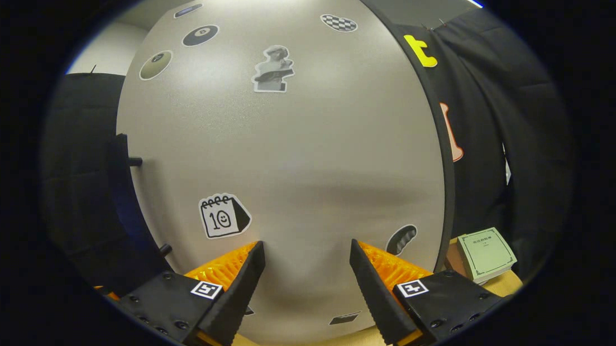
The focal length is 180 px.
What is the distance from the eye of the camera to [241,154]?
143mm

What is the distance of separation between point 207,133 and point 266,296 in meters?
0.20

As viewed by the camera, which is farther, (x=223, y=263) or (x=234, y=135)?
(x=234, y=135)

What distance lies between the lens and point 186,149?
134mm

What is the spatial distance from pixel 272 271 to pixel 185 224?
100 mm

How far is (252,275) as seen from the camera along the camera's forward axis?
0.10m

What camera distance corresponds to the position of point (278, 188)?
0.15 metres

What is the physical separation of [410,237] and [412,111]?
16.3 cm

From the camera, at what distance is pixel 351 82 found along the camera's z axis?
156 mm

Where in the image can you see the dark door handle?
(119, 187)

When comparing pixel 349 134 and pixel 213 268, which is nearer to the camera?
pixel 213 268

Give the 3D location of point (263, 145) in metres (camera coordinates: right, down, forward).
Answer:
(-0.038, -0.026, 0.146)

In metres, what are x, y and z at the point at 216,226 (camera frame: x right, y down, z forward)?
(-0.083, 0.056, 0.139)

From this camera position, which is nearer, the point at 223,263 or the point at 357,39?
the point at 223,263

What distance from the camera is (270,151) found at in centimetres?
14.7

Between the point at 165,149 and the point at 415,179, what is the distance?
259 millimetres

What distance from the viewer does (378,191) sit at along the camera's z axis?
6.35 inches

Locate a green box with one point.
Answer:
(486, 254)

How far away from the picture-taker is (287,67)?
0.484 ft
